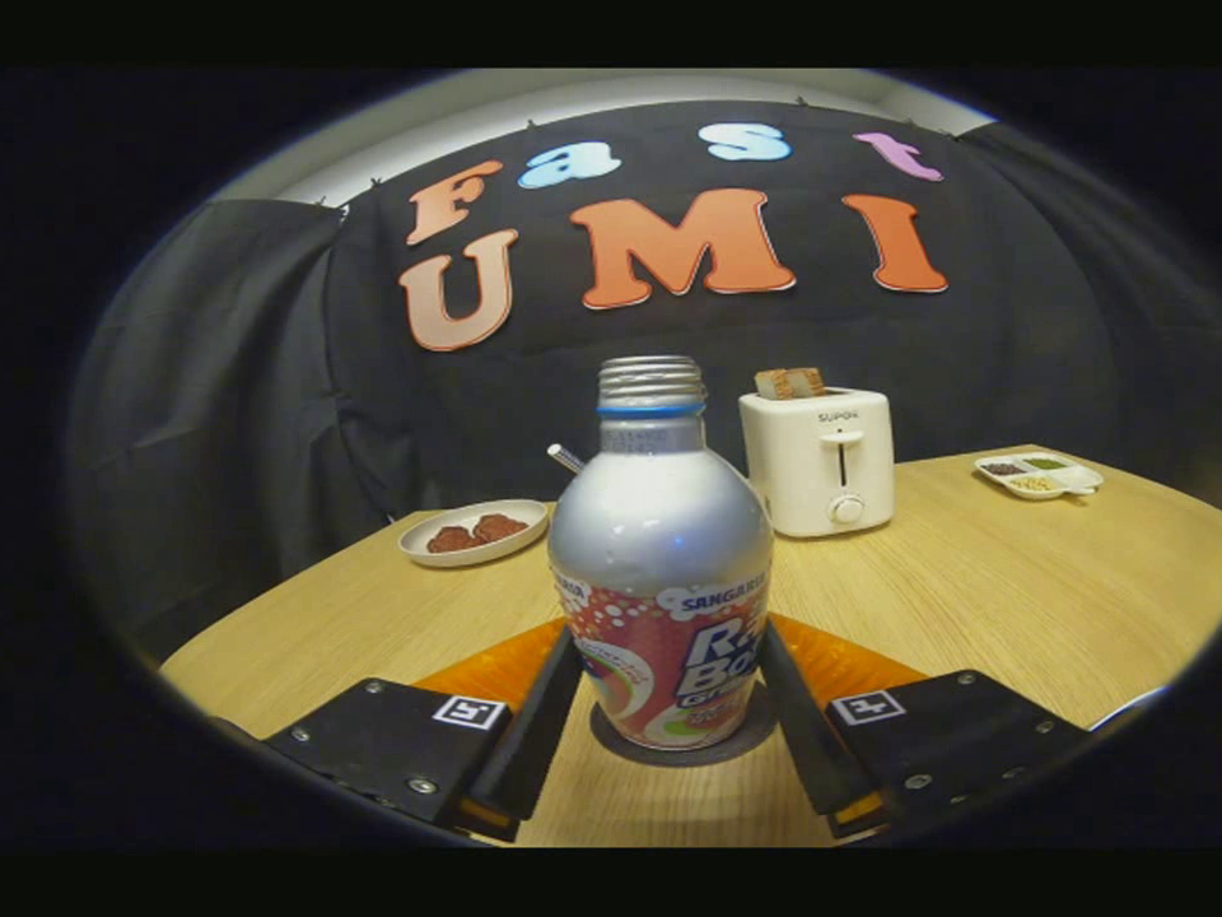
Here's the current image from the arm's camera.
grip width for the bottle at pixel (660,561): 59 millimetres
